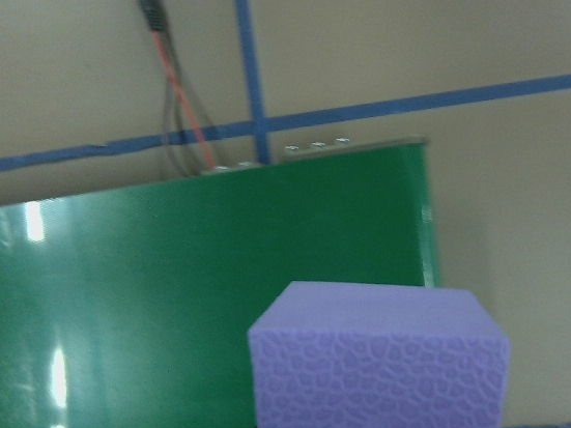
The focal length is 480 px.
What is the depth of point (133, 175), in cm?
33.1
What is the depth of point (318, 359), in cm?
11.3
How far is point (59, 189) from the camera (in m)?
0.331
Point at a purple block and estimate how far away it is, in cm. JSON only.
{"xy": [380, 378], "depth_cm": 11.3}
